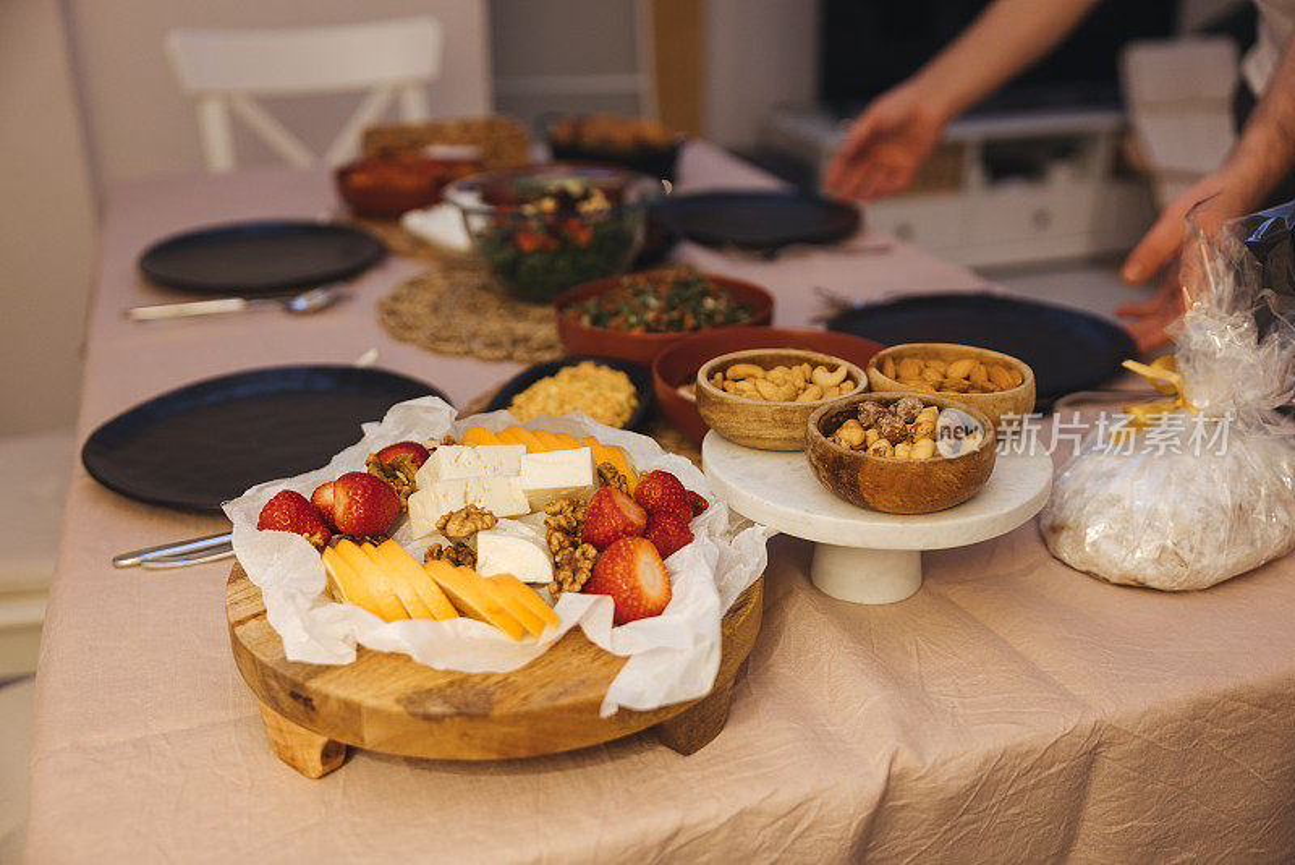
The longest visible dimension of the marble cake stand at pixel (870, 533) is 19.5cm.
Comparing the red ceramic bowl at pixel (737, 340) with the black dinner plate at pixel (240, 431) by longest dimension, the larger is the black dinner plate.
The black dinner plate at pixel (240, 431) sits 126.3cm from the camera.
